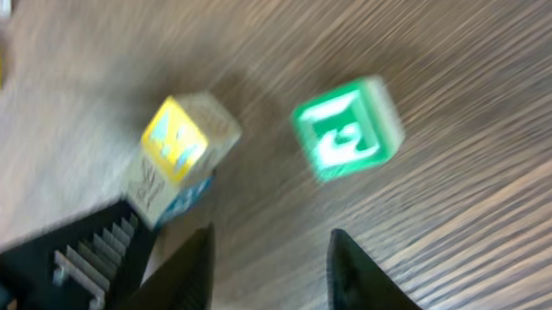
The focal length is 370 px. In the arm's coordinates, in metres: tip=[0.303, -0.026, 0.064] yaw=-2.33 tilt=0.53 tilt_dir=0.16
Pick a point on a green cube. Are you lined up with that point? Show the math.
Green cube: pixel (348, 127)
Going straight down, the gripper lands at: (344, 172)
Gap right in the image ~ 0.009 m
Gap up in the image ~ 0.025 m
Image right, in the arm's axes = (cos(yaw), sin(yaw)) = (cos(-2.33), sin(-2.33)) = (-0.688, -0.725)
Image up, in the arm's axes = (-sin(yaw), cos(yaw)) = (0.725, -0.688)
Move = gap right * image right + gap up * image up = 0.009 * (-0.688, -0.725) + 0.025 * (0.725, -0.688) = (0.012, -0.024) m
New position = tip + move = (0.303, -0.026) + (0.012, -0.024) = (0.315, -0.050) m
Distance to move = sqrt(0.012**2 + (-0.024)**2) = 0.027 m
Lined up (within 0.02 m)? 0.027 >= 0.02, so no
